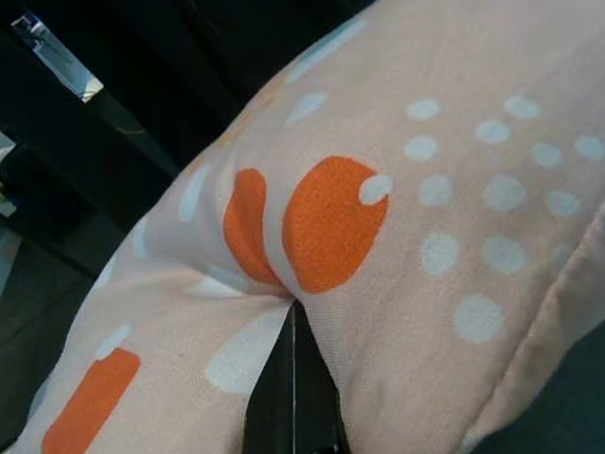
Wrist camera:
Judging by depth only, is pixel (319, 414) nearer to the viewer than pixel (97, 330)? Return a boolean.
True
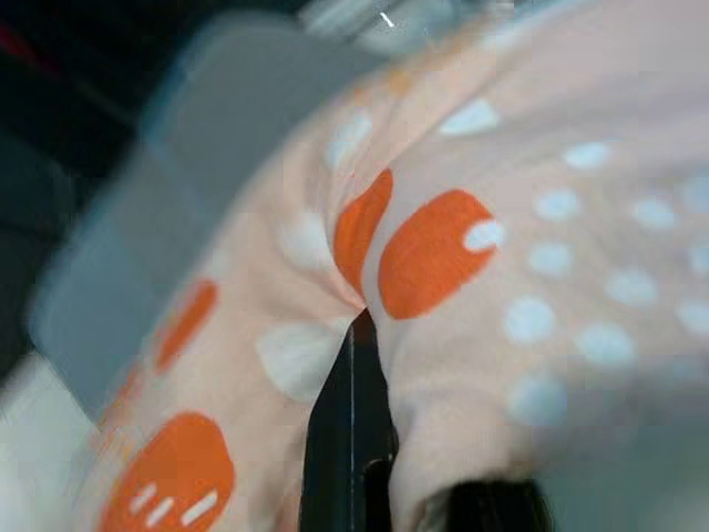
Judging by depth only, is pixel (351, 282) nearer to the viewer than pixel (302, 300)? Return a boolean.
True
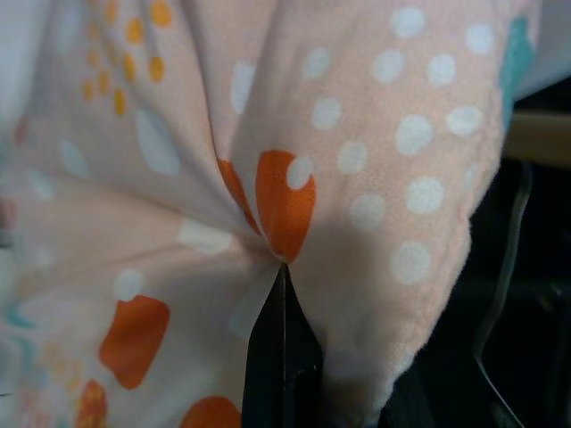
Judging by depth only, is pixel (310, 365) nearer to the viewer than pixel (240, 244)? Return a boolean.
True
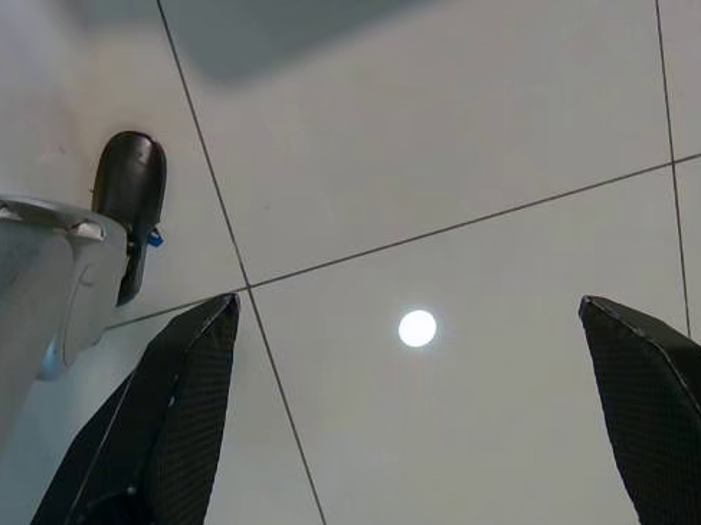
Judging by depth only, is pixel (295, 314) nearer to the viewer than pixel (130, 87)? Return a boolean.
False
